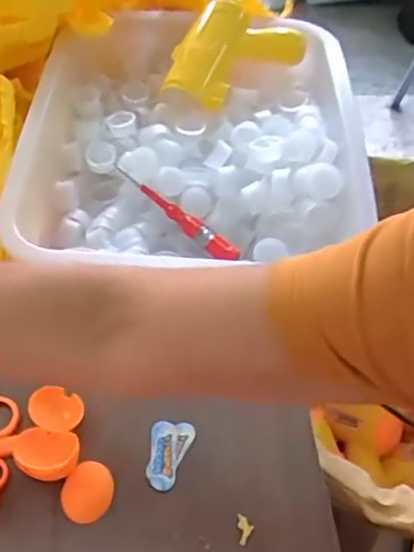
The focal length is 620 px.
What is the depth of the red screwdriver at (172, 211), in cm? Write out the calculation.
Edges: (115, 167), (238, 260)
Physical size across the line of sight: about 13.9 cm
Size in pixels = sqrt((238 - 115)^2 + (260 - 167)^2) = 154 px
Distance from the camera = focal length * physical size / size in pixels = 620 * 13.9 / 154 = 56.0 cm
